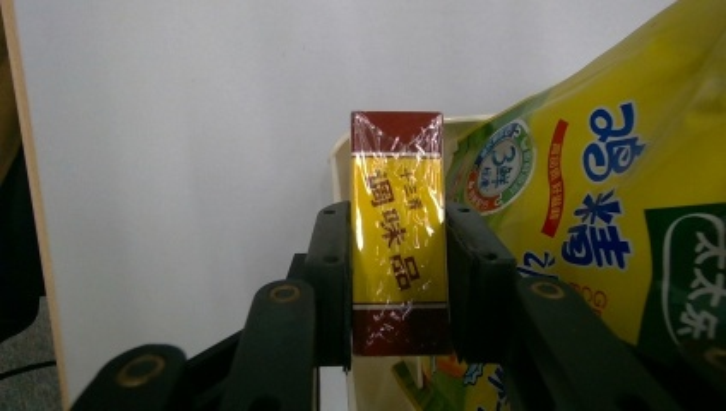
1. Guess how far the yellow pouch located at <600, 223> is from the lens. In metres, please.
0.099
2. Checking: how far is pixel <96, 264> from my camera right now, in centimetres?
21.4
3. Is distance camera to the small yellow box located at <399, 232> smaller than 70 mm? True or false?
False
